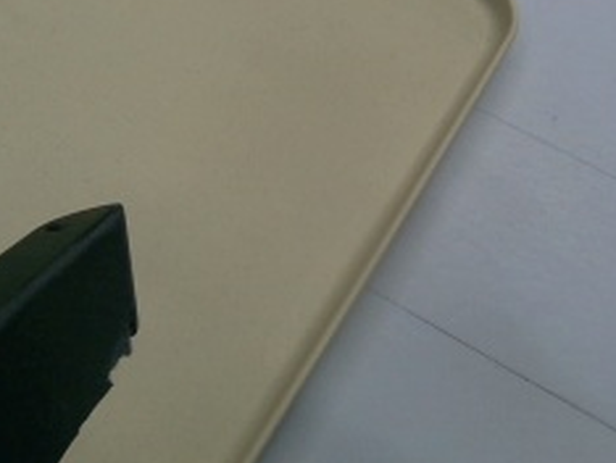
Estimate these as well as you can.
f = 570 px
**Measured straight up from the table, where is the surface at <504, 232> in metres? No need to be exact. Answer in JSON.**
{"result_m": 0.00}

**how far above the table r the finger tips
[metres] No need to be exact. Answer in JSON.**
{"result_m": 0.11}

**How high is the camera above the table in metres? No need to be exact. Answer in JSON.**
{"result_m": 0.21}

